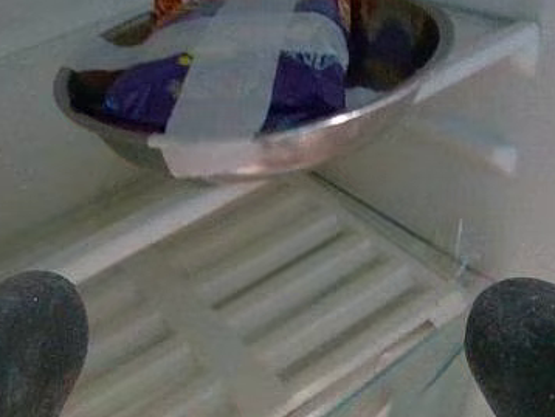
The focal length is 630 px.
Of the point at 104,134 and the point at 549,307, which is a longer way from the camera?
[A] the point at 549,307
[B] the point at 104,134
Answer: B
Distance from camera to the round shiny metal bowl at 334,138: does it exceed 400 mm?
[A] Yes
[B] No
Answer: B
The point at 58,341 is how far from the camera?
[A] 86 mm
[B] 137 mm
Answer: A
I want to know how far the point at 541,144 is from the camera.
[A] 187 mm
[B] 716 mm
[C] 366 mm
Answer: C
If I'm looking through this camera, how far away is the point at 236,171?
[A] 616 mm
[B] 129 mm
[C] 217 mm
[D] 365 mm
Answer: C
